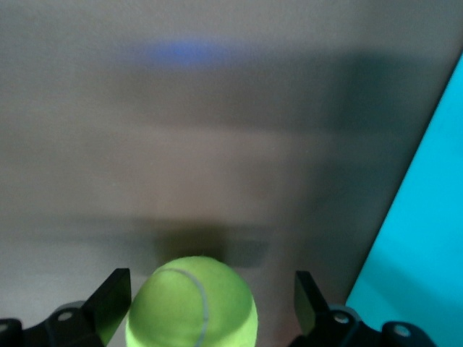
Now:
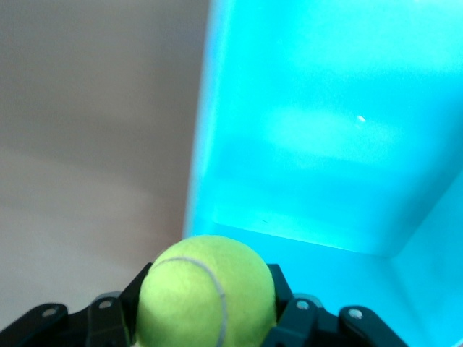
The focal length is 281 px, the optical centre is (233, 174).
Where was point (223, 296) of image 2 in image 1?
moved
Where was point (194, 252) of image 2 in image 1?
moved
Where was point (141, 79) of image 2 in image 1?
[253, 101]
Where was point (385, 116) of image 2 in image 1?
out of view
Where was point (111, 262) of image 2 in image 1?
out of view
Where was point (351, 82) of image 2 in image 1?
out of view
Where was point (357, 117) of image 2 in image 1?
out of view
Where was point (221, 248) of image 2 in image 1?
moved
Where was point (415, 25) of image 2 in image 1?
out of view
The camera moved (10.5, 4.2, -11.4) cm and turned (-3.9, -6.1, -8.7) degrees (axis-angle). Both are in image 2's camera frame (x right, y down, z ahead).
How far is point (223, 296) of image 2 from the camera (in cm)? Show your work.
In image 1: it moved, so can't triangulate
Depth ≈ 10.8 cm
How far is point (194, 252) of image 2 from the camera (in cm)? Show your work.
In image 1: it moved, so can't triangulate
Depth ≈ 12.3 cm
